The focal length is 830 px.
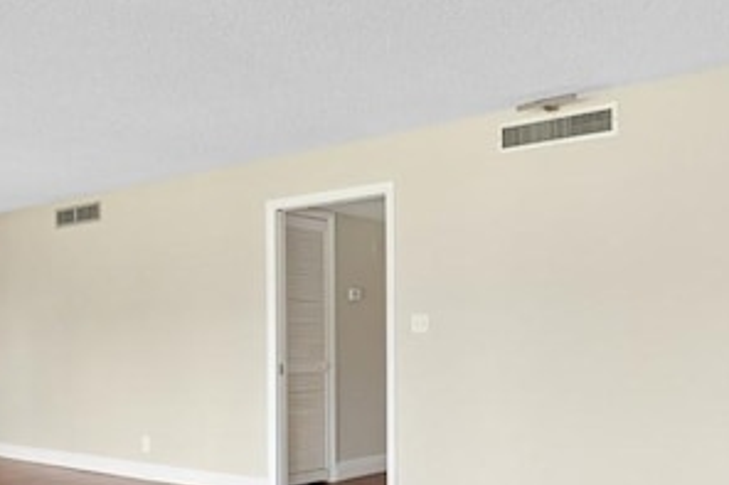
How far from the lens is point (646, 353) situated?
4.68 metres

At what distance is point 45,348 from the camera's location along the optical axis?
24.7ft

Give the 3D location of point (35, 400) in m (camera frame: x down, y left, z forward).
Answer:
(1.53, 3.22, 7.59)

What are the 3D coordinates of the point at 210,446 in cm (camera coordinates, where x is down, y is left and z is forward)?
(161, 120, 628)

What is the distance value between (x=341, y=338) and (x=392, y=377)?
169 cm

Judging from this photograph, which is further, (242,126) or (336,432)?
(336,432)

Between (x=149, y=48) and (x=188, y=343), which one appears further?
(x=188, y=343)

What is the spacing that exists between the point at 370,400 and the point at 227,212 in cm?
224

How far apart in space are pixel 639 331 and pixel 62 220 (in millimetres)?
5147

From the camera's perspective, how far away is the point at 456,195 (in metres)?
5.39

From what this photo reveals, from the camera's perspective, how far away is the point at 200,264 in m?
6.49

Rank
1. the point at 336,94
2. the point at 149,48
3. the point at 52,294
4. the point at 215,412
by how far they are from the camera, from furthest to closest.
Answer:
the point at 52,294
the point at 215,412
the point at 336,94
the point at 149,48

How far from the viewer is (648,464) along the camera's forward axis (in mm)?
4603

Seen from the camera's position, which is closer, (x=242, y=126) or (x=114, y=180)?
(x=242, y=126)

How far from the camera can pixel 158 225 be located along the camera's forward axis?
680 centimetres

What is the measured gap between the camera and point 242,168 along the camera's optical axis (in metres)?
6.35

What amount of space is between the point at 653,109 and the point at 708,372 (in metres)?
1.40

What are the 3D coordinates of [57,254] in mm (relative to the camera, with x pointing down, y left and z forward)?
(99, 2908, 7527)

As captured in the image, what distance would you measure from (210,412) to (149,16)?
3634 millimetres

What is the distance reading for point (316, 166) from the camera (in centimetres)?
600

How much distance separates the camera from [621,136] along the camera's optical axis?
489 centimetres

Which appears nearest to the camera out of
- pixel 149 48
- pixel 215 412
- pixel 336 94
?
pixel 149 48

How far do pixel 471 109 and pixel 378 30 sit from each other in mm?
1446
